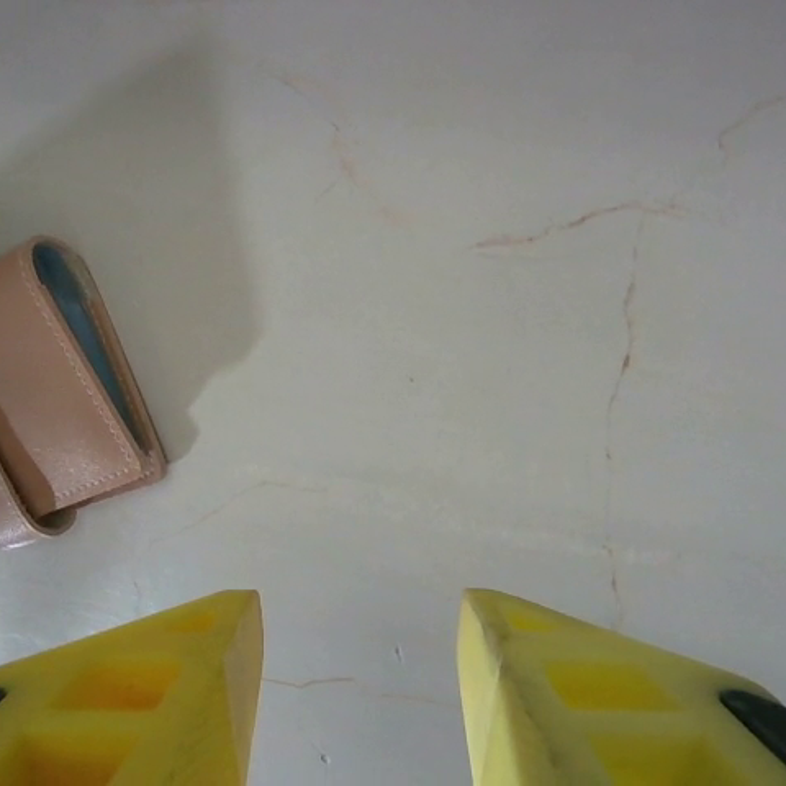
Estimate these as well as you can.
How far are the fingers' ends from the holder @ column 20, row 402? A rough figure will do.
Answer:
5 in
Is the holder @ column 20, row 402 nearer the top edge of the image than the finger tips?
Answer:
yes
